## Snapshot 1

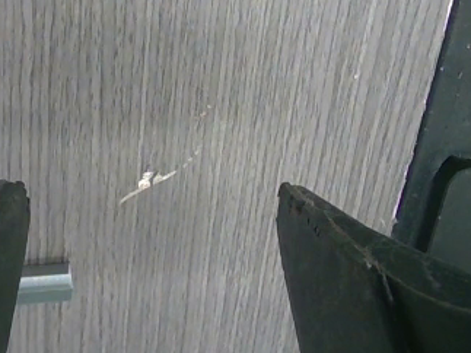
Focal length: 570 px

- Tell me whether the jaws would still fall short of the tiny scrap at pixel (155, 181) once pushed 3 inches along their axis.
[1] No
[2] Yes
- 1
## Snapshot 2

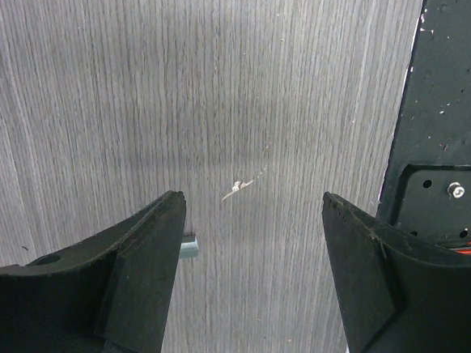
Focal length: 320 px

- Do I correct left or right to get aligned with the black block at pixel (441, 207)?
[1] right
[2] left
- 1
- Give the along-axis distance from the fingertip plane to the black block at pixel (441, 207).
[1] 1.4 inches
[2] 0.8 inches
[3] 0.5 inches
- 1
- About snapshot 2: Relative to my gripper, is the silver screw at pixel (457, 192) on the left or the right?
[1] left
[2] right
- 2
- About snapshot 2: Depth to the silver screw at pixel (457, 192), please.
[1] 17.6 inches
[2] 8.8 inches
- 2
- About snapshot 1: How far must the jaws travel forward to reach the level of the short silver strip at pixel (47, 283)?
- 0.5 inches
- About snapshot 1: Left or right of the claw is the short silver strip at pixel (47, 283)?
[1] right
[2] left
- 2
